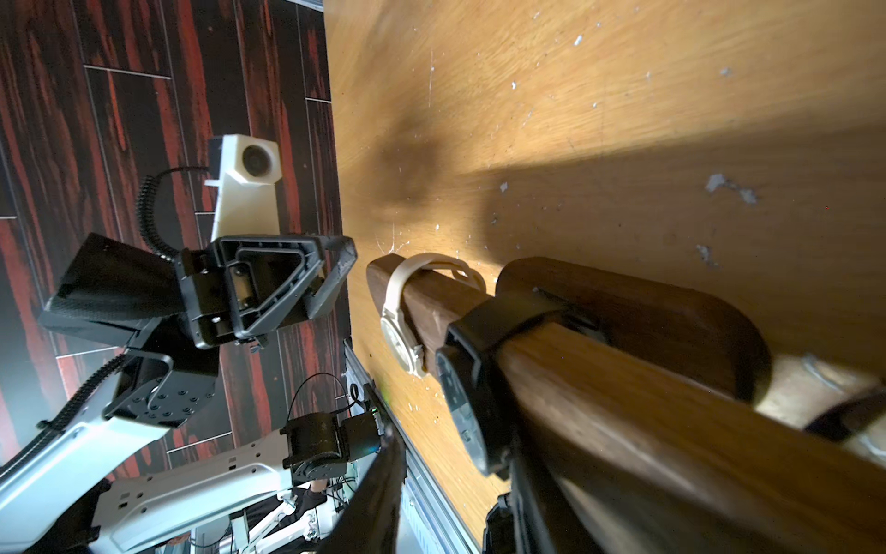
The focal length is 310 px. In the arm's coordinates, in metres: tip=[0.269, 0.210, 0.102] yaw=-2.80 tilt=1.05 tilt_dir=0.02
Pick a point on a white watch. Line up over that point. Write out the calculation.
White watch: at (401, 341)
Going straight down, the gripper lands at: (459, 447)
Gap right in the image ≈ -0.062 m
Gap up in the image ≈ 0.009 m
Image right, in the arm's axes = (cos(yaw), sin(yaw)) = (cos(-2.80), sin(-2.80)) = (-0.942, -0.335)
Image up, in the arm's axes = (-sin(yaw), cos(yaw)) = (0.335, -0.942)
Move = gap right · image right + gap up · image up = -0.062 · (-0.942, -0.335) + 0.009 · (0.335, -0.942) = (0.061, 0.012) m
New position = tip + move = (0.269, 0.210) + (0.061, 0.012) = (0.330, 0.222) m
Distance to move = √(0.061² + 0.012²) = 0.062 m
Lined up before moving (within 0.02 m)? 0.062 ≥ 0.02, so no
